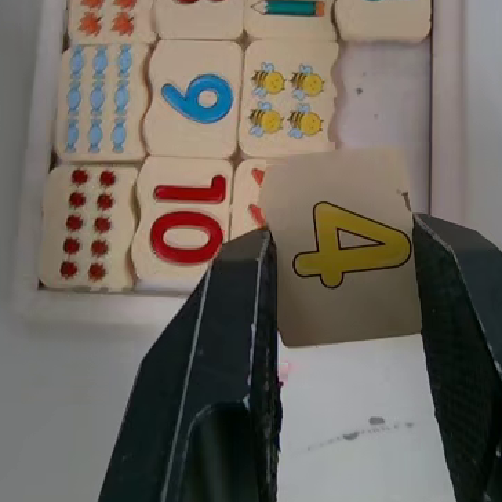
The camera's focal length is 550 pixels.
Measure the width of the tile @ (x=90, y=221) from the image.
A: 43 mm
B: 28 mm
C: 65 mm
B
